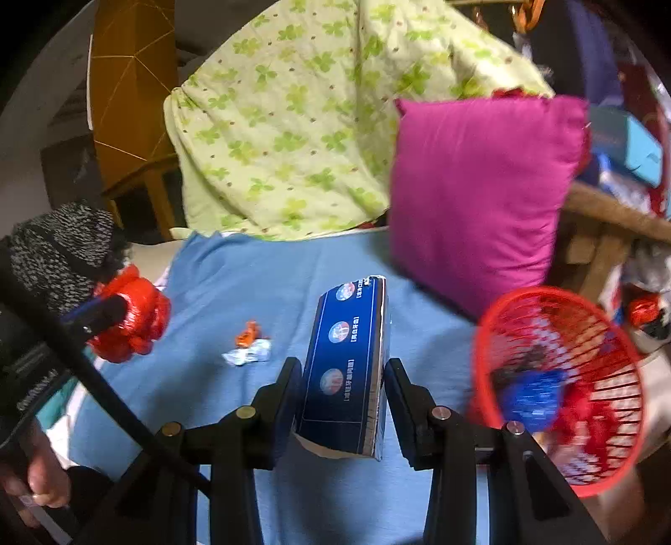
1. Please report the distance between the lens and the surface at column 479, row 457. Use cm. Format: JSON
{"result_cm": 6.1}
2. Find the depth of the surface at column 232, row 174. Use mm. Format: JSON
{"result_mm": 876}
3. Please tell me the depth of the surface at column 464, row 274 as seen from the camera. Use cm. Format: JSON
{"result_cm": 34.6}
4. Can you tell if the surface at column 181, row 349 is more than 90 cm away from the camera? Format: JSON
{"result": false}
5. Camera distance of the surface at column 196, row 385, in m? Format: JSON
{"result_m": 0.368}
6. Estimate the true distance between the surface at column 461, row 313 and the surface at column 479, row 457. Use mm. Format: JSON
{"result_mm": 394}
